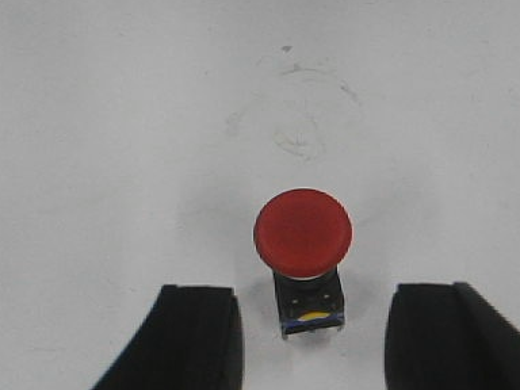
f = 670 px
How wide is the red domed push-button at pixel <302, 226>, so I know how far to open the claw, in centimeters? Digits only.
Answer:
3.8
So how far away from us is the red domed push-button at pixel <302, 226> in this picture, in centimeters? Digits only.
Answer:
26.4
